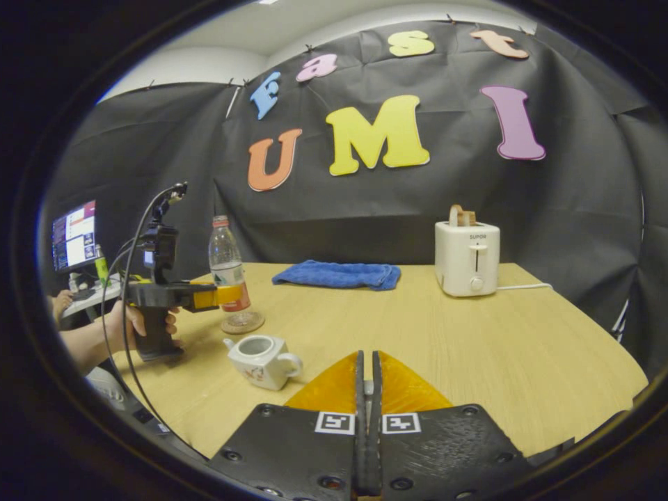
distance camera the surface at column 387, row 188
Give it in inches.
Somewhere near 26.2 in.

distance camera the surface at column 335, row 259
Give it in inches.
Somewhere near 31.9 in.

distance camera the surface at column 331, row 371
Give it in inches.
Somewhere near 4.3 in.

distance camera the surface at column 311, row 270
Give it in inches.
Somewhere near 27.2 in.

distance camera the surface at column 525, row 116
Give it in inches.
Somewhere near 13.0 in.

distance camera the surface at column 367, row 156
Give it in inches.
Somewhere near 27.0 in.

